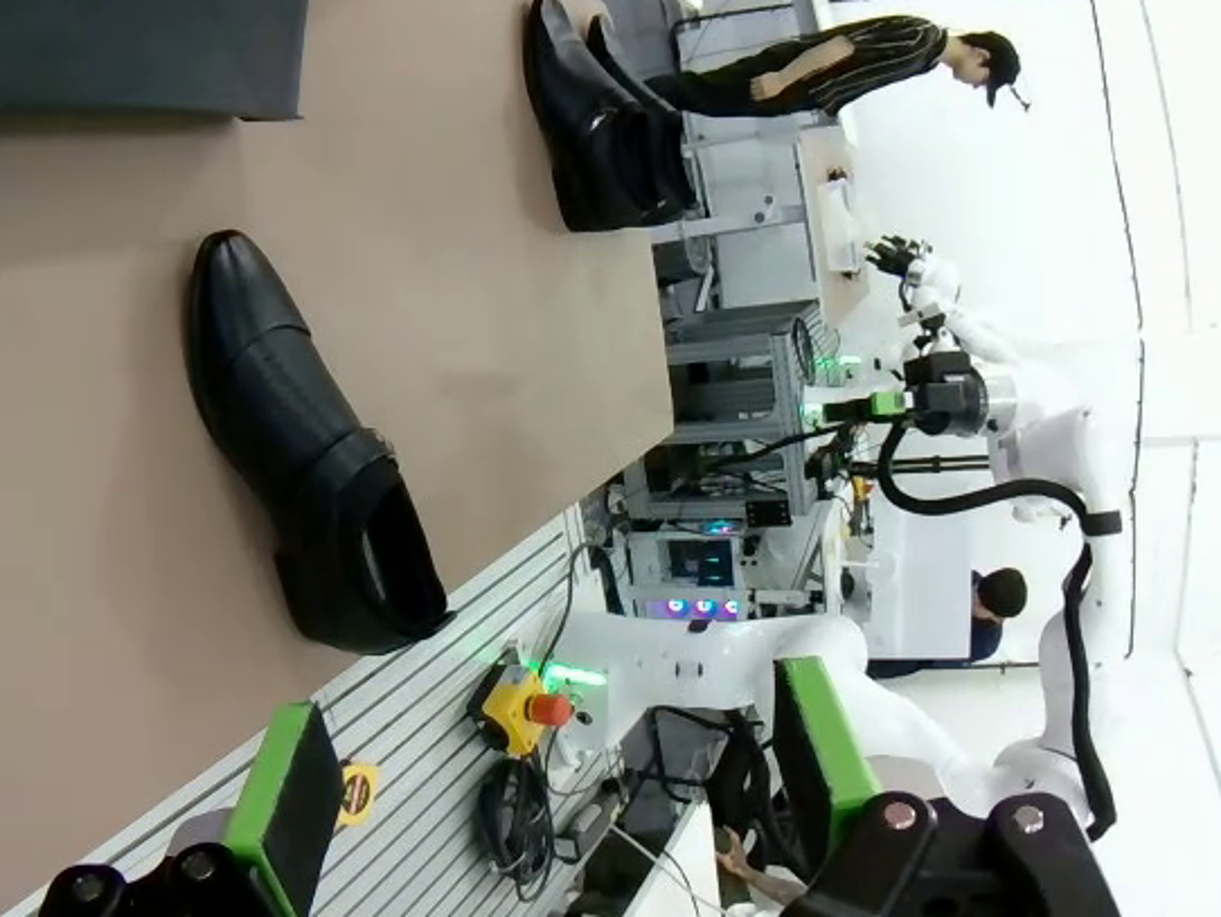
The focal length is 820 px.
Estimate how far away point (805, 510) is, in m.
2.585
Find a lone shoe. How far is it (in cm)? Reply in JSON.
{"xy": [316, 469], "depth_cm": 44.4}
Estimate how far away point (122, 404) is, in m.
0.408
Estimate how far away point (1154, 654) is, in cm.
328.6
